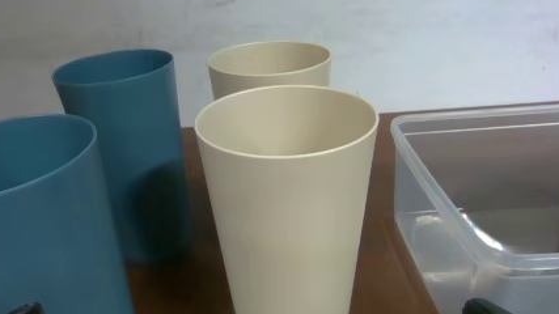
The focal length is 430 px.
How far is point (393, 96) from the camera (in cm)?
61.8
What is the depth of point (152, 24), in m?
0.559
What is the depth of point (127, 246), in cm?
36.6
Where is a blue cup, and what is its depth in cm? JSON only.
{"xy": [117, 87], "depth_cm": 28.2}
